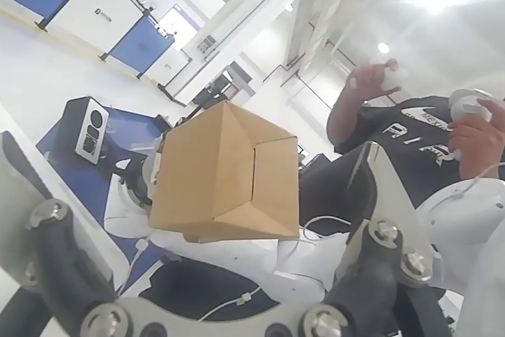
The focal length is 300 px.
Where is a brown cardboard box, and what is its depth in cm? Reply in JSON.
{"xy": [226, 179], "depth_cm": 19.0}
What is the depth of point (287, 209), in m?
0.204
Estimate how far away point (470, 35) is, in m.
5.285
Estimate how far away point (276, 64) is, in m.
7.851
